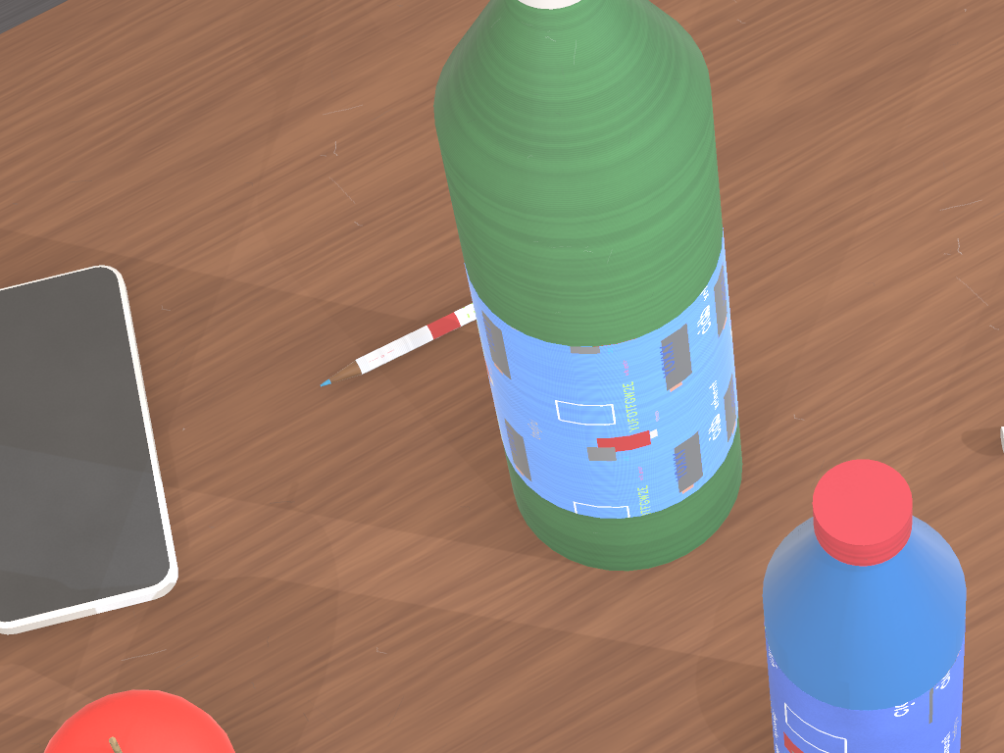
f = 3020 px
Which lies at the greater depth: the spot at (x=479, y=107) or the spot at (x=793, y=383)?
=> The spot at (x=793, y=383).
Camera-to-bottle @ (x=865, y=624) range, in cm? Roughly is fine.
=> 93 cm.
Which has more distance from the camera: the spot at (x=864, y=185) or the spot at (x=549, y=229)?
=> The spot at (x=864, y=185).
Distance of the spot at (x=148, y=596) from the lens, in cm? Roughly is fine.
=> 114 cm.
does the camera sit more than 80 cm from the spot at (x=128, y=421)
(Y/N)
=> Y.
